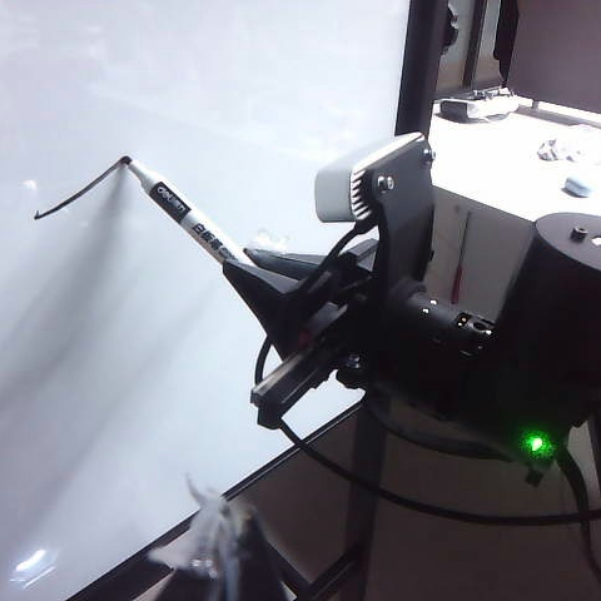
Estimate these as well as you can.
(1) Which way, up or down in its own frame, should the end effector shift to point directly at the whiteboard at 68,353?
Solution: Shift down.
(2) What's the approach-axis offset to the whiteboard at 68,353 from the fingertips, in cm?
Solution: Approximately 26.2 cm.
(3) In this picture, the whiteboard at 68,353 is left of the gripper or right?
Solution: The whiteboard at 68,353? left.
